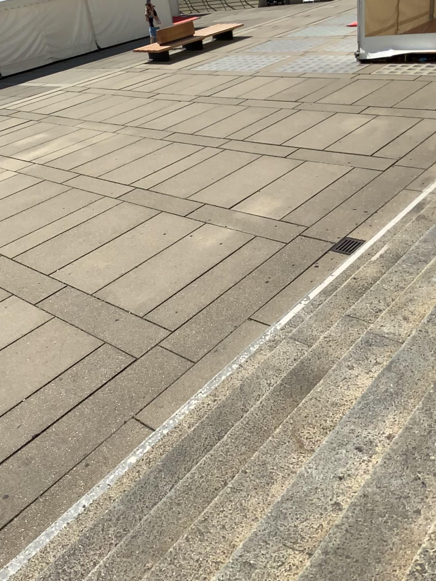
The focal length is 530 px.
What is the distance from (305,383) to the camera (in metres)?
3.09

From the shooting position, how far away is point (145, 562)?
231 centimetres

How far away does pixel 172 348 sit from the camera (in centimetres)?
426

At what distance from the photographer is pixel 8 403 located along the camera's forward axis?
12.9 ft

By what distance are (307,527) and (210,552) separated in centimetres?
42

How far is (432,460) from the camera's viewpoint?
2010 mm

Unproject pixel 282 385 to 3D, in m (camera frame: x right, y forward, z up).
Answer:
(0.39, 3.19, -0.57)

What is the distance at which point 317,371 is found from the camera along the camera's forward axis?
10.4ft

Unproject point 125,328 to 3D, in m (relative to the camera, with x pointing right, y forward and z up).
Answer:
(-0.80, 4.61, -0.33)

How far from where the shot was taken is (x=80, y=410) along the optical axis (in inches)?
149

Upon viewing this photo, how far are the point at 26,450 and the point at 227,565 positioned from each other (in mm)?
2004

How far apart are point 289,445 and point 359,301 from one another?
1524 mm

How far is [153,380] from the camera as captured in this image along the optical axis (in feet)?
12.9

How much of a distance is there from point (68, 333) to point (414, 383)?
10.0 feet

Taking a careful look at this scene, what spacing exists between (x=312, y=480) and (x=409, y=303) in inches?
61.9

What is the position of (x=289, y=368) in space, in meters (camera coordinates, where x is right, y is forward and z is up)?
(0.46, 3.38, -0.50)

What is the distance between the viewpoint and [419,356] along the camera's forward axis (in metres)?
2.68

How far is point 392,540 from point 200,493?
101cm
